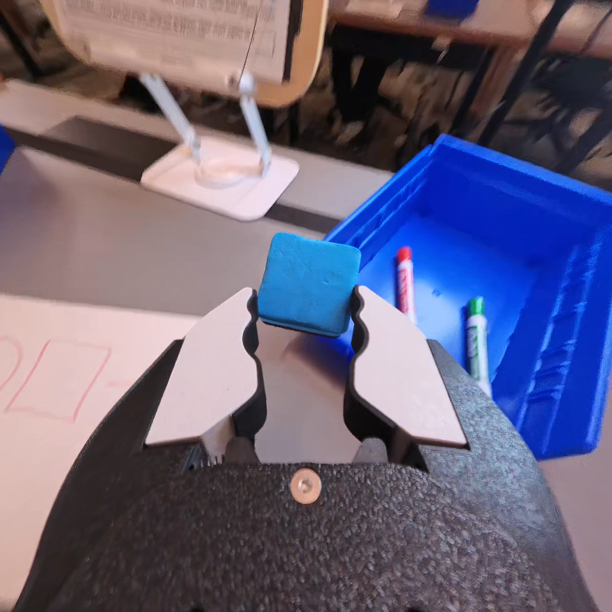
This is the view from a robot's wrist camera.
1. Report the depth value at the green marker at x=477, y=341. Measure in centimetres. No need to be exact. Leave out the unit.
27
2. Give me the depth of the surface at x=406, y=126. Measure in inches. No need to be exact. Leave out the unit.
80
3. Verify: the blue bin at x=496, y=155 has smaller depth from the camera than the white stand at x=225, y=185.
yes
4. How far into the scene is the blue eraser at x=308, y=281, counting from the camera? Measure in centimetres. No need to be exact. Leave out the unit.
14
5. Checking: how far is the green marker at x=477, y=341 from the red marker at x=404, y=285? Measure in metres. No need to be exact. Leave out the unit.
0.09
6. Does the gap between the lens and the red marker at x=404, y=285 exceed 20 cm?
yes
